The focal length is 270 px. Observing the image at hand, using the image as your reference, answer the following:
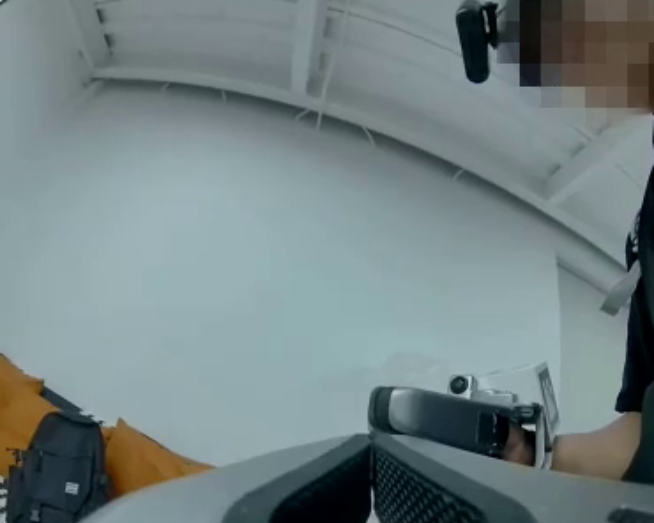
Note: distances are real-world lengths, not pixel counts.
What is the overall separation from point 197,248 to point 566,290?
95.61 inches

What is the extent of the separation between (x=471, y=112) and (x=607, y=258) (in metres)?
1.852

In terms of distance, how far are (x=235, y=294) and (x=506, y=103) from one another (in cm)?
180.1

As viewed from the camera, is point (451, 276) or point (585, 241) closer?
point (451, 276)

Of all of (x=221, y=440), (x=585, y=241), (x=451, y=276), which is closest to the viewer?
(x=221, y=440)

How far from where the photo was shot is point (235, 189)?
144.5 centimetres

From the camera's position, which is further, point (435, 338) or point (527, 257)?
point (527, 257)

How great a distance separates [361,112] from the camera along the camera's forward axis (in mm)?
1557

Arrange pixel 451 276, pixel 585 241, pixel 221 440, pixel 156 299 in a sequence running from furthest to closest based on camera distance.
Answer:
1. pixel 585 241
2. pixel 451 276
3. pixel 156 299
4. pixel 221 440

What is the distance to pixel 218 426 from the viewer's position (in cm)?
93.7

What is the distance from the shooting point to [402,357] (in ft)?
3.718

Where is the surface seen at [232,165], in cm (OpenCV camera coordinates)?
(-54.5, -55.8, 151.5)

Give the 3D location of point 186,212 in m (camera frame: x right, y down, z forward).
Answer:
(-0.732, -0.265, 1.356)

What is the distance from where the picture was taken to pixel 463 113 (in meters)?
1.448

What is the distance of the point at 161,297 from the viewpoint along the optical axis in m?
1.153

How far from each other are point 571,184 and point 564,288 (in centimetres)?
77.6

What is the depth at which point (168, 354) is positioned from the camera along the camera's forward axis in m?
1.047

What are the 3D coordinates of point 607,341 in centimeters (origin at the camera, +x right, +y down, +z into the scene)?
(228.9, 57.7, 140.5)

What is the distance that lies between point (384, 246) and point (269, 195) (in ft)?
2.209

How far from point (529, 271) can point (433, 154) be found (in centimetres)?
100.3

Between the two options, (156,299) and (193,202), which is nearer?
(156,299)

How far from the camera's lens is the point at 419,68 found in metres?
1.326

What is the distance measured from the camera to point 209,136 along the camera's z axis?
1.594 metres
